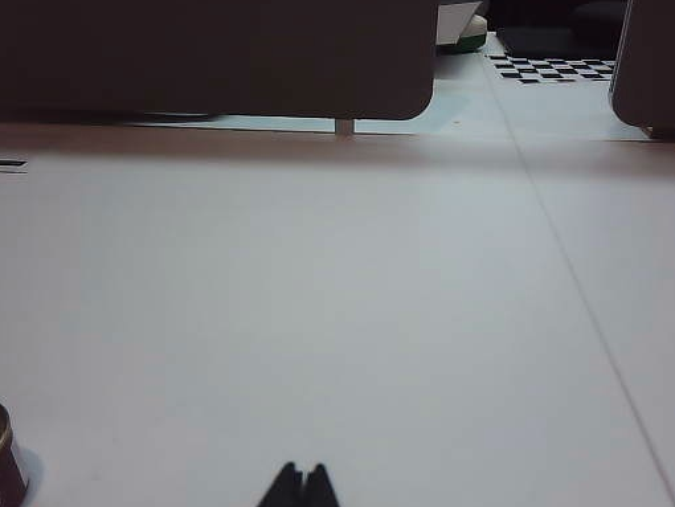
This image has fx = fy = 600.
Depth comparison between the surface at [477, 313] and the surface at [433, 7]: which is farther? The surface at [433, 7]
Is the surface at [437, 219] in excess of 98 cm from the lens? No
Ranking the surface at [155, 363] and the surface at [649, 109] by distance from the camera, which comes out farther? The surface at [649, 109]
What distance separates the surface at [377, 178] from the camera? 60.0 cm
